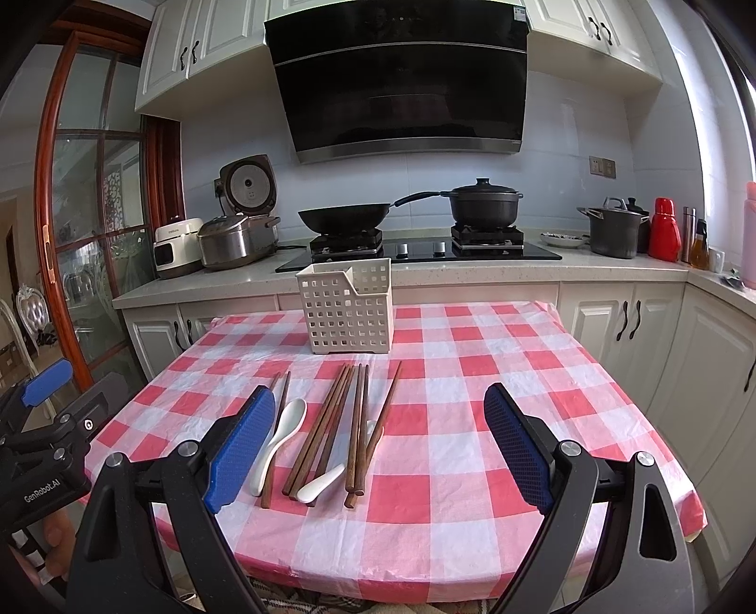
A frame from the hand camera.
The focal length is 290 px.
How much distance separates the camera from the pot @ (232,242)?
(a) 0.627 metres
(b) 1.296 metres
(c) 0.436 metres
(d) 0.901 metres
d
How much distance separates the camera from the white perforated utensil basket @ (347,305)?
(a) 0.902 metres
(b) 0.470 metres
b
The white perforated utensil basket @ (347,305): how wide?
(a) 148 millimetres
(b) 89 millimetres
a
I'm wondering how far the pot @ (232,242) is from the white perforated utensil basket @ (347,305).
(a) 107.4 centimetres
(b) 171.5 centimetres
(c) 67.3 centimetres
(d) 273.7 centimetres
c
